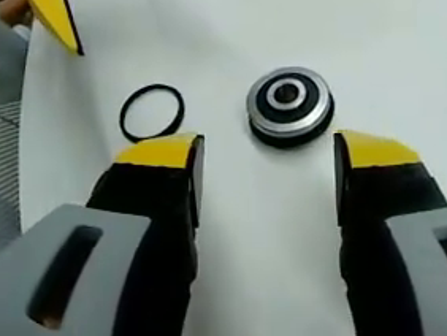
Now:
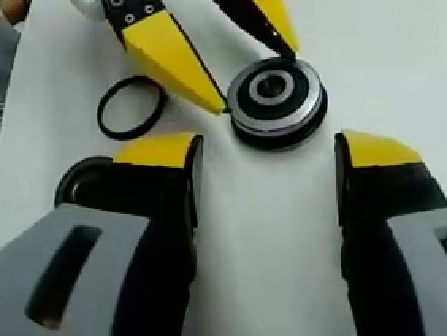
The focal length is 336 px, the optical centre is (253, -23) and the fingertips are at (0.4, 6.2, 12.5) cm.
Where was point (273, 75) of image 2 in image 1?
[287, 83]
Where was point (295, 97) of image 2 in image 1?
[307, 103]
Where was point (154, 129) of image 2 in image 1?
[173, 133]
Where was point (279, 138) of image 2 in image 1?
[291, 139]
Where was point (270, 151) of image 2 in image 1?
[280, 151]
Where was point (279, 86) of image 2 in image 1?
[293, 93]
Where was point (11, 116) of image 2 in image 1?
[30, 121]
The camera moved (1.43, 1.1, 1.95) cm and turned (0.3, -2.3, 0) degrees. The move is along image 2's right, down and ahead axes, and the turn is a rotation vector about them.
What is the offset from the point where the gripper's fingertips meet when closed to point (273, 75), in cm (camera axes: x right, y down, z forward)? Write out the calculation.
Match in image 1: (287, 83)
Lens distortion: small
With the camera's turn undone = (287, 83) rotated by (-0.3, 2.3, 0) degrees = (301, 85)
Shift in x = 301 - 273 = 28 px
Pixels from centre = 301 - 253 = 48 px
Depth = (focal length * move right - pixels from centre * move ahead) / shift = (336 * 1.43 - 48 * 1.95) / 28 = (480.48 - 93.6) / 28 = 386.88 / 28 = 13.8 cm
Right of the camera: about 0.8 cm
Down from the camera: about 4.2 cm
From the fingertips = (right, down, depth) - fingertips = (0.8, 4.2, 13.8) - (0.4, 6.2, 12.5) = (0.4, -2.0, 1.3) cm
Is that point where the fingertips would close? no
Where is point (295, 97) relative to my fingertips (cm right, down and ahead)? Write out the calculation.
Match in image 1: (307, 103)
Lens distortion: small
With the camera's turn undone = (307, 103) rotated by (-0.3, 2.3, 0) degrees = (321, 106)
Shift in x = 321 - 295 = 26 px
Pixels from centre = 321 - 253 = 68 px
Depth = (focal length * move right - pixels from centre * move ahead) / shift = (336 * 1.43 - 68 * 1.95) / 26 = (480.48 - 132.6) / 26 = 347.88 / 26 = 13.4 cm
Right of the camera: about 1.8 cm
Down from the camera: about 5.0 cm
From the fingertips = (right, down, depth) - fingertips = (1.8, 5.0, 13.4) - (0.4, 6.2, 12.5) = (1.4, -1.2, 0.9) cm
Is that point where the fingertips would close? maybe
